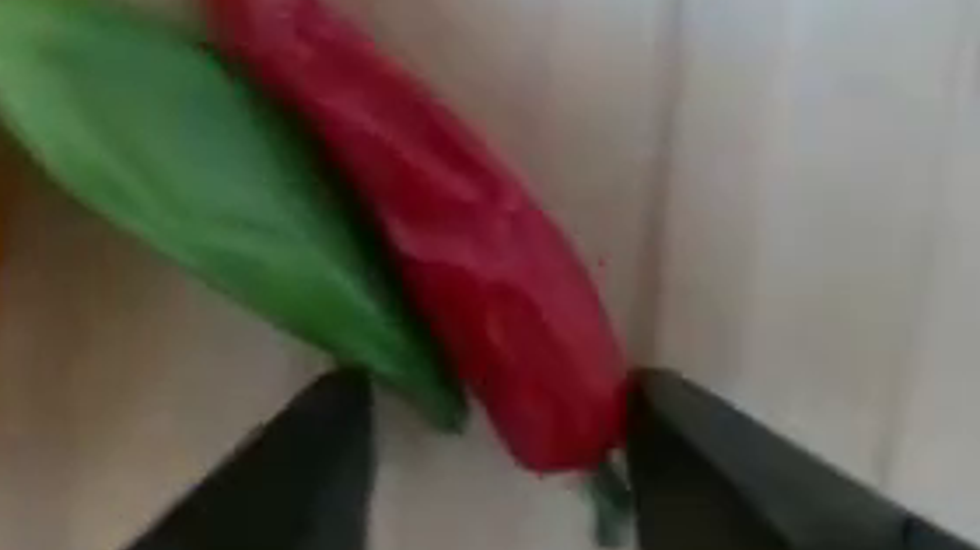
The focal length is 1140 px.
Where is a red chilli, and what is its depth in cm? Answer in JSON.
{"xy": [428, 225], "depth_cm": 8.7}
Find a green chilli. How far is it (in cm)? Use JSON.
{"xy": [187, 169], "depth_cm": 8.1}
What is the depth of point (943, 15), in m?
0.095
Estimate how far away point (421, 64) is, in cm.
9.1
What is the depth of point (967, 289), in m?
0.101
